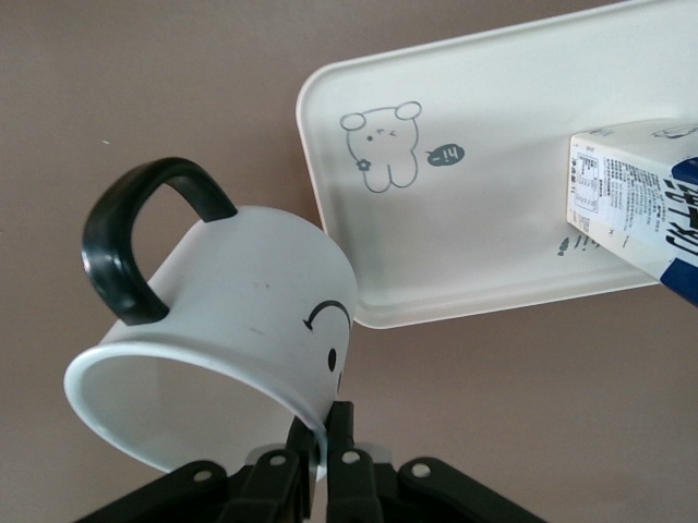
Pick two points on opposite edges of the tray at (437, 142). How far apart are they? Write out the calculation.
True size ≈ 22.0 cm
Opposite edges: (491, 31), (548, 301)
Size in pixels = √((548 - 491)² + (301 - 31)²) = 276 px
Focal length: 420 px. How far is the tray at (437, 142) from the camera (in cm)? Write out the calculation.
Depth = focal length × true size / size in pixels = 420 × 22.0 / 276 = 33.5 cm
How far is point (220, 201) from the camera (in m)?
0.160
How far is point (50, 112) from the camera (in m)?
0.310
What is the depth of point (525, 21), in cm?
28.4
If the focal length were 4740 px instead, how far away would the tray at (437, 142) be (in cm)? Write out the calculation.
Depth = focal length × true size / size in pixels = 4740 × 22.0 / 276 = 377.8 cm
